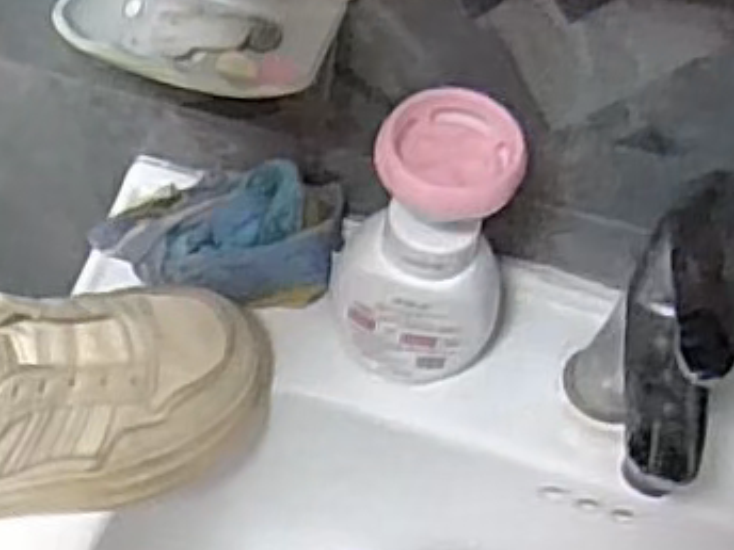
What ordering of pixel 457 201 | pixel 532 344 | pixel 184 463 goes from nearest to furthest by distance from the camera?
pixel 457 201 → pixel 184 463 → pixel 532 344

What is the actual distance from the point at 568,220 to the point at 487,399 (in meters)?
0.11

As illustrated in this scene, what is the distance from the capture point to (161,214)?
26.05 inches

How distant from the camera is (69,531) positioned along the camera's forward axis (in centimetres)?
58.7

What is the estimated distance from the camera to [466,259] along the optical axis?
607mm

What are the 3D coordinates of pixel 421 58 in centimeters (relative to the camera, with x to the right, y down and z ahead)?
(2.5, -10.5, 60.8)

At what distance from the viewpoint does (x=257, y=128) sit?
27.13 inches

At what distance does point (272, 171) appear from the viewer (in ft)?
2.15

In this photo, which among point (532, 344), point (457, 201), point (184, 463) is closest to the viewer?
point (457, 201)

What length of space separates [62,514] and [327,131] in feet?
0.82

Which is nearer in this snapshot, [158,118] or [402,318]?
[402,318]

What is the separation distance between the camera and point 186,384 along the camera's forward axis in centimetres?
59.5

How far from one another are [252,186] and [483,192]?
15.1 centimetres

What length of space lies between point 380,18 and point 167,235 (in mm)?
159

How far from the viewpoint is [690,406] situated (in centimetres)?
56.4

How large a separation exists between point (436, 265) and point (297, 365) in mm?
122

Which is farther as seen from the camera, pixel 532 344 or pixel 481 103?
pixel 532 344

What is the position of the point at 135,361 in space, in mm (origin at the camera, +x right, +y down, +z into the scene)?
(-110, 42, 581)

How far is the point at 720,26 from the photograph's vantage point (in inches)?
22.25

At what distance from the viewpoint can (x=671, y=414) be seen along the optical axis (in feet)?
1.82

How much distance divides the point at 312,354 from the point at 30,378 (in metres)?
0.19

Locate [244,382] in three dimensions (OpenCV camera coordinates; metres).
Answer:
(-0.062, 0.055, 0.622)

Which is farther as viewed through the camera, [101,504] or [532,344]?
[532,344]
